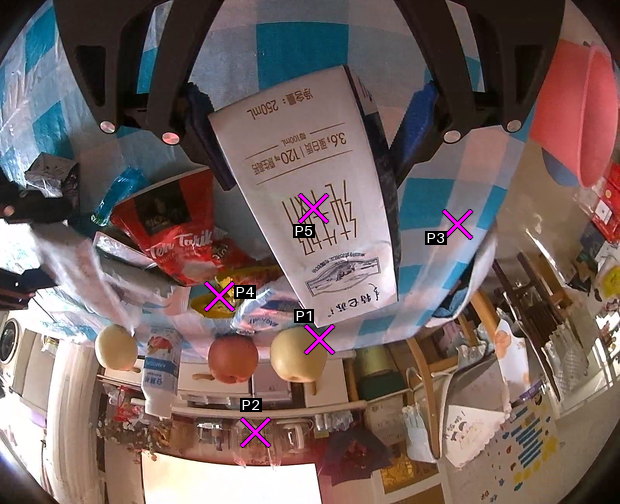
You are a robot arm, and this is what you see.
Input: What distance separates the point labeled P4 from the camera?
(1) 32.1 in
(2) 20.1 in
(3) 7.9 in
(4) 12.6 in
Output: (3) 7.9 in
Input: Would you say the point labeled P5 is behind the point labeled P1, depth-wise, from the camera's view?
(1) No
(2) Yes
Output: (1) No
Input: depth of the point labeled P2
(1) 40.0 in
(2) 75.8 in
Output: (1) 40.0 in
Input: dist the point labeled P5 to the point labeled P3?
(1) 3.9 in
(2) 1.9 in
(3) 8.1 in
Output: (3) 8.1 in
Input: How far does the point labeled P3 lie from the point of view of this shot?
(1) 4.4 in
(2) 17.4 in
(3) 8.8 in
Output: (3) 8.8 in
